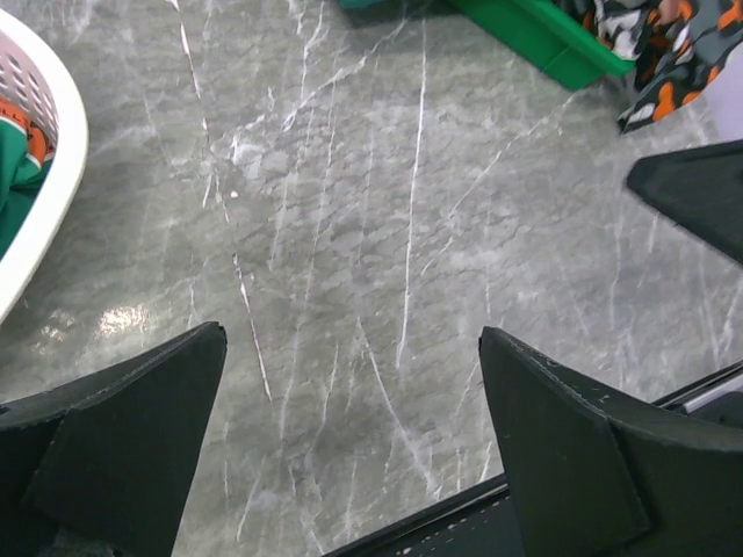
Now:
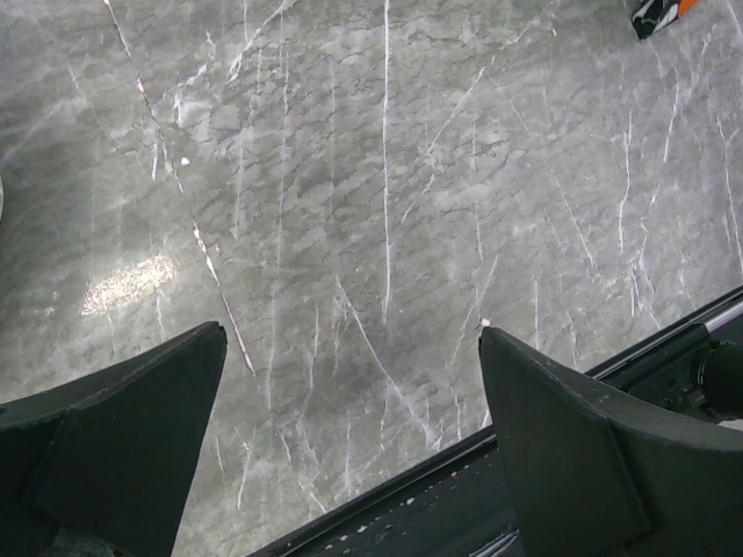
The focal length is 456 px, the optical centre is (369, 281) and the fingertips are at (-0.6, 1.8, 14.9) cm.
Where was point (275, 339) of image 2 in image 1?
[295, 370]
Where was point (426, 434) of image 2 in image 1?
[427, 482]
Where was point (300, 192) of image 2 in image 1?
[333, 235]
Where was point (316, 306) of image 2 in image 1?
[336, 343]
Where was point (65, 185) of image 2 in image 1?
[122, 200]
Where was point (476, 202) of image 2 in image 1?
[487, 266]
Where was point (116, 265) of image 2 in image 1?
[156, 279]
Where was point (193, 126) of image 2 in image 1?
[246, 165]
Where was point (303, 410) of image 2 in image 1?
[313, 443]
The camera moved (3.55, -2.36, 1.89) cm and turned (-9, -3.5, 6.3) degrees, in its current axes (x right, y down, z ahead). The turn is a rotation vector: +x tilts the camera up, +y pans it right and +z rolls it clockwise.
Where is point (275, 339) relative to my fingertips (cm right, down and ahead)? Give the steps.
Same point in image 1: (295, 370)
Lens distortion: small
With the camera's turn undone = (295, 370) rotated by (9, 3.5, -6.3) degrees = (331, 303)
Disparity in x = 331 − 275 = 56 px
Pixels from centre = 331 − 369 = -38 px
Depth = (focal length × move right − pixels from centre × move ahead) / disparity = (456 × 3.55 − (-38) × 1.89) / 56 = (1618.8 − (-71.82)) / 56 = 1690.62 / 56 = 30.2 cm
Right of the camera = (x − centre x) × depth / focal length = (275 − 369) × 30.2 / 456 = -6.2 cm
Down from the camera = (y − centre y) × depth / focal length = (339 − 281) × 30.2 / 456 = 3.8 cm
Offset = (right, down, depth) − fingertips = (-6.2, 3.8, 30.2) − (-0.6, 1.8, 14.9) = (-5.6, 2.0, 15.3) cm
Between the fingers? no
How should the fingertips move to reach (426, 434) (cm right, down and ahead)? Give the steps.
Same point in image 1: (427, 482)
Lens distortion: small
With the camera's turn undone = (427, 482) rotated by (9, 3.5, -6.3) degrees = (469, 395)
Disparity in x = 469 − 426 = 43 px
Pixels from centre = 469 − 369 = 100 px
Depth = (focal length × move right − pixels from centre × move ahead) / disparity = (456 × 3.55 − 100 × 1.89) / 43 = (1618.8 − 189) / 43 = 1429.8 / 43 = 33.3 cm
Right of the camera = (x − centre x) × depth / focal length = (426 − 369) × 33.3 / 456 = 4.2 cm
Down from the camera = (y − centre y) × depth / focal length = (434 − 281) × 33.3 / 456 = 11.2 cm
Offset = (right, down, depth) − fingertips = (4.2, 11.2, 33.3) − (-0.6, 1.8, 14.9) = (4.8, 9.4, 18.4) cm
Between the fingers? no
